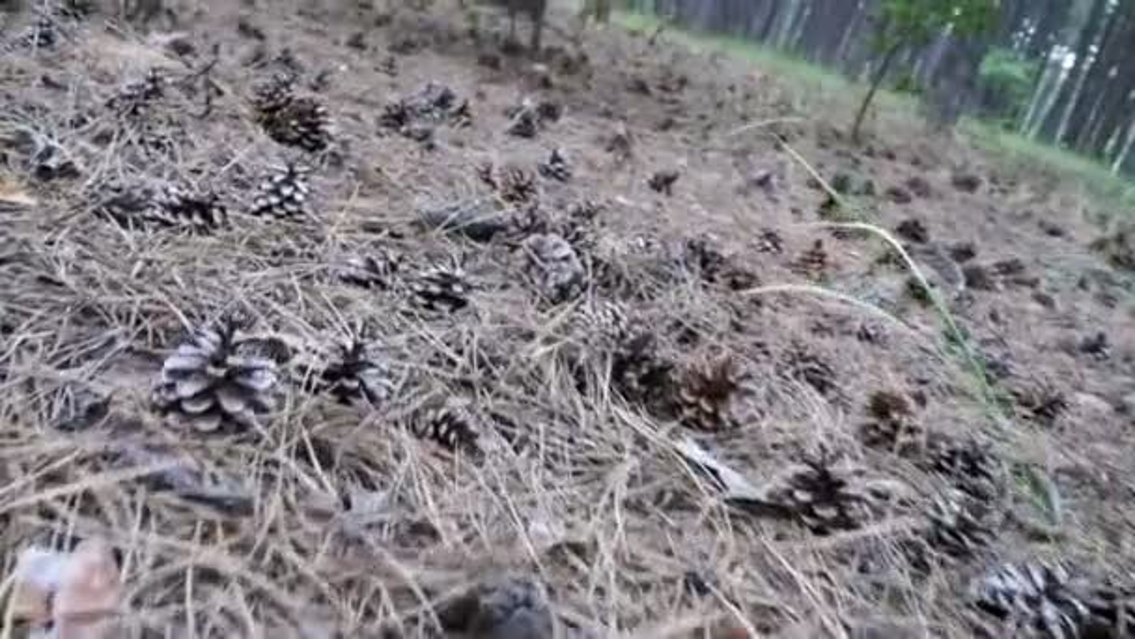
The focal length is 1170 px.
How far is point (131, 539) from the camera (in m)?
0.381
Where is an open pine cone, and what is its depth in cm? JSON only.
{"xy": [824, 496], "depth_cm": 48.1}
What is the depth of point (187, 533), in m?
0.390
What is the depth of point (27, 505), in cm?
38.2
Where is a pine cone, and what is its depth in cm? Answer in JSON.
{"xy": [219, 380], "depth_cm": 43.8}
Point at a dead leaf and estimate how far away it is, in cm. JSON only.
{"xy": [721, 473], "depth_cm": 49.2}
